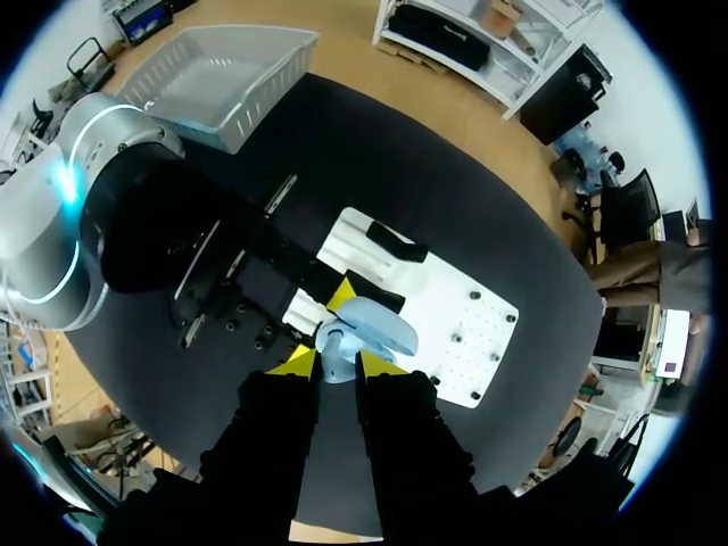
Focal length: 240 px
Input: Along the viewing direction, how far away is the case at <375, 324>, in cm? Just the number.
Output: 11.8
Input: Determine whether the surface at <369, 150> is positioned at a distance of less than 20 cm from the camera. Reply YES or NO.
Output: NO
Input: Depth estimate for the surface at <315, 171>, please. Measure in cm. Just the number.
Output: 28.5
Input: distance from camera to the surface at <536, 354>, in cm? Just the number.
Output: 29.2
